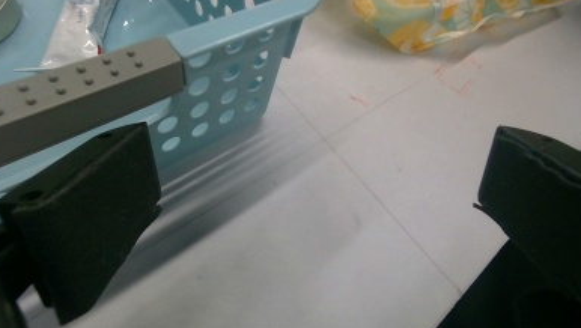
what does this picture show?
a wrist camera view of two black gripper fingers over a white surface, with a light blue plastic basket with a grey handle at the upper left and something with a yellow and green pattern at the top.

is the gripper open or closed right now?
it's open

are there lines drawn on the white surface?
yes, there are thin lines drawn on it.

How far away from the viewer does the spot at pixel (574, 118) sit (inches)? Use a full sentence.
Judging by eye, the spot at pixel (574, 118) is 9.7 inches from the camera.

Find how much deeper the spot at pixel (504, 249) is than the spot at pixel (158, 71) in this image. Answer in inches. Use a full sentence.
The depth offset of the spot at pixel (504, 249) relative to the spot at pixel (158, 71) is 3.4 inches.

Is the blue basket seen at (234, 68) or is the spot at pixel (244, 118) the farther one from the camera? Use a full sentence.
Comparing how far the blue basket seen at (234, 68) and the spot at pixel (244, 118) are from the camera, the farther is the spot at pixel (244, 118).

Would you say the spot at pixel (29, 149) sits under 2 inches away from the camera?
no

